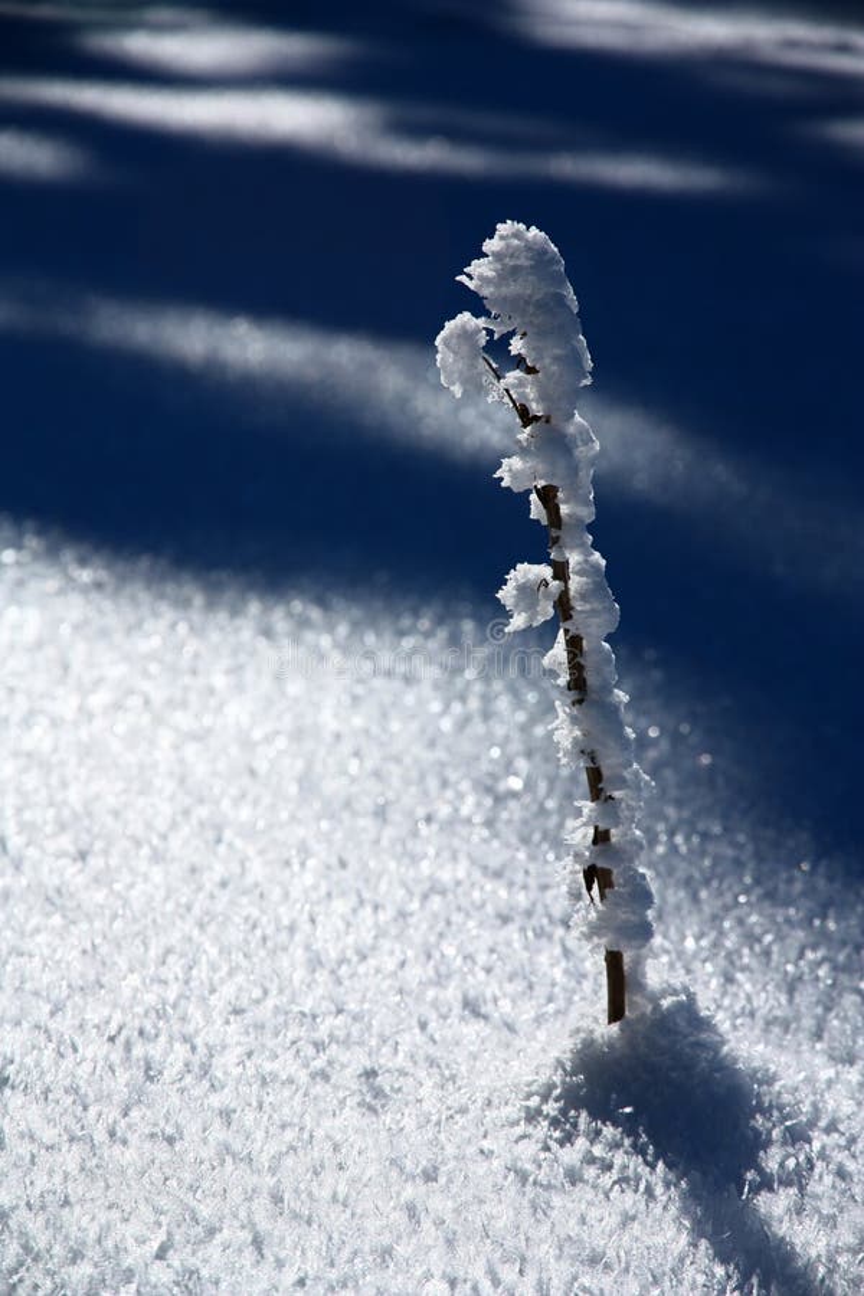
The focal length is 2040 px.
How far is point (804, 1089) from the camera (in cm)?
54.1
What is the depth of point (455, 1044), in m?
0.56
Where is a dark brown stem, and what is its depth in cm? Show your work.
Location: (575, 696)
Endpoints: (529, 367), (621, 1018)
Size in the image = sqrt((621 - 529)^2 + (1018 - 367)^2) = 657 px
Real size ≈ 16.0 cm
Distance = focal length * real size / size in the image = 2040 * 16.0 / 657 = 49.7 cm
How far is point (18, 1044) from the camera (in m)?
0.54
